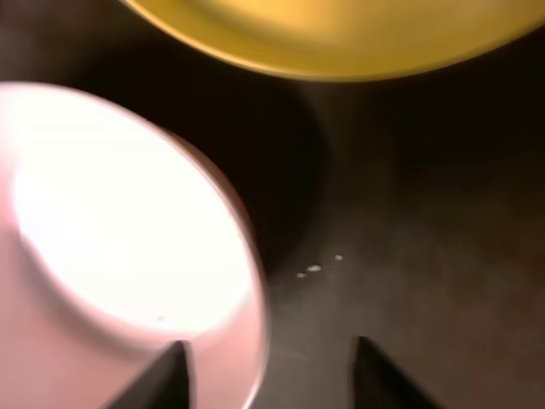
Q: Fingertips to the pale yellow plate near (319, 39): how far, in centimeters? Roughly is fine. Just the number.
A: 9
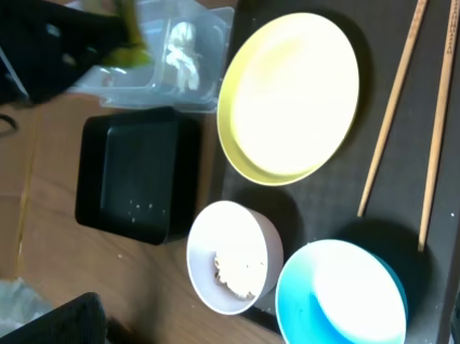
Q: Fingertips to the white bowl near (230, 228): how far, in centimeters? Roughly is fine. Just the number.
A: 32
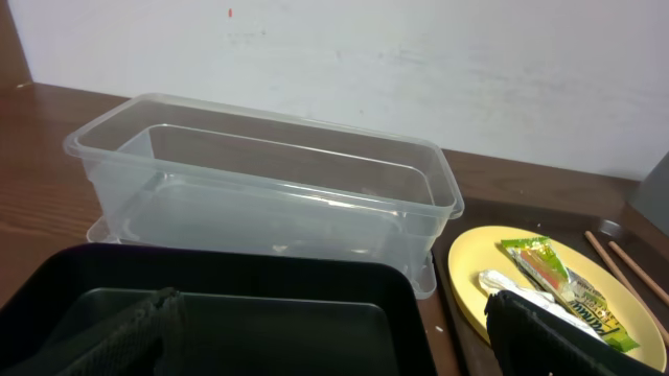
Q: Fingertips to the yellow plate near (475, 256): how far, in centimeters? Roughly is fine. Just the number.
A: 30
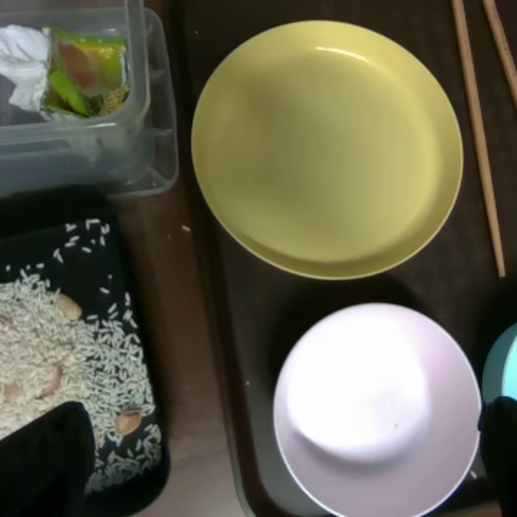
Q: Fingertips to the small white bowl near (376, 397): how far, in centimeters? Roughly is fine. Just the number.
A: 22
